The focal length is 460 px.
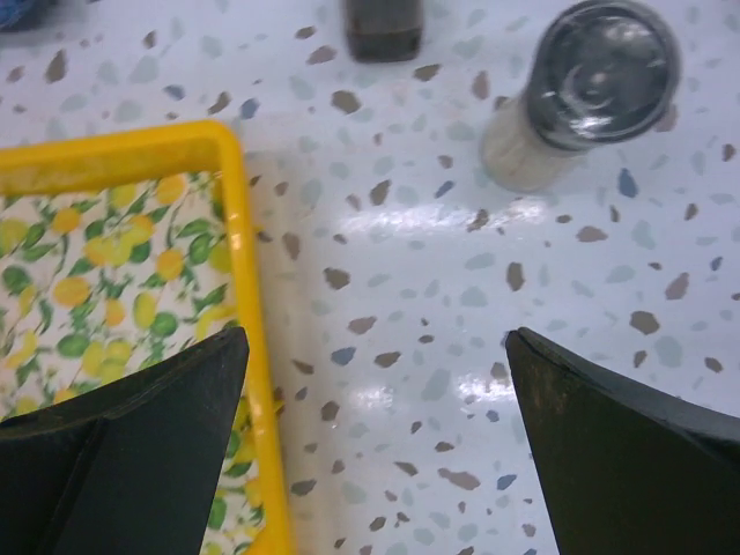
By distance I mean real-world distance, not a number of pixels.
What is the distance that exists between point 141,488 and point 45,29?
39.4 centimetres

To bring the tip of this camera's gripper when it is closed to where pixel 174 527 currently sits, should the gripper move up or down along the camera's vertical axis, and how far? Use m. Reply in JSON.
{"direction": "down", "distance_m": 0.037}

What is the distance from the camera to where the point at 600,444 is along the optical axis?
0.282 feet

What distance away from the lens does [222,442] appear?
5.13 inches

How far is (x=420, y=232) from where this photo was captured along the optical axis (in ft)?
1.079

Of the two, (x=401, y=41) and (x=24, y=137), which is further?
(x=24, y=137)

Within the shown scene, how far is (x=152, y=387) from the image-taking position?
95mm

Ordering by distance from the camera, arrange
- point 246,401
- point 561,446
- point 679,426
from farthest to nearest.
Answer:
point 246,401
point 561,446
point 679,426

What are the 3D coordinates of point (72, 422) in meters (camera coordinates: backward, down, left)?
(-0.074, 0.023, 0.050)

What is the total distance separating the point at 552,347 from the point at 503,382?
0.219 m

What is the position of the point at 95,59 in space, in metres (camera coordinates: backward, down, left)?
(-0.335, -0.168, 0.212)

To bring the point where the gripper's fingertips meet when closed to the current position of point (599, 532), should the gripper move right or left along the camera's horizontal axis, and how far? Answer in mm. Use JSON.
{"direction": "right", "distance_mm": 44}

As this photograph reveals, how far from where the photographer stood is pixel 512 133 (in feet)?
0.854

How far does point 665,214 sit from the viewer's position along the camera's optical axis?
12.67 inches

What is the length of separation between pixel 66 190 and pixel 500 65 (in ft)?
1.067

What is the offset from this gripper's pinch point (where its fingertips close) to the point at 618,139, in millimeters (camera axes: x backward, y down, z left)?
(-49, -82, -107)

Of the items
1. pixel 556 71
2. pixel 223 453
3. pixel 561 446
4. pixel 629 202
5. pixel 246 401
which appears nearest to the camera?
pixel 561 446

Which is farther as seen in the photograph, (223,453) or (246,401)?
(246,401)

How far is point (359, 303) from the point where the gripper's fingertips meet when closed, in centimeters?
18.3

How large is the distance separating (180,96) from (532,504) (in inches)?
15.58

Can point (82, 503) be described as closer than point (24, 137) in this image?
Yes

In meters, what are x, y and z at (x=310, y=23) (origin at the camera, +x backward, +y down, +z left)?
(-0.328, -0.190, 0.050)

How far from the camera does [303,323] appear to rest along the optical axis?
1.093ft

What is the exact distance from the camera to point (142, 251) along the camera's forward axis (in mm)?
312

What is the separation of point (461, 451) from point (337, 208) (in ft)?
0.652

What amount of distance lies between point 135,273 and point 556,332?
0.299 meters

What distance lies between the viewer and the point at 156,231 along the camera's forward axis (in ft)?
1.025
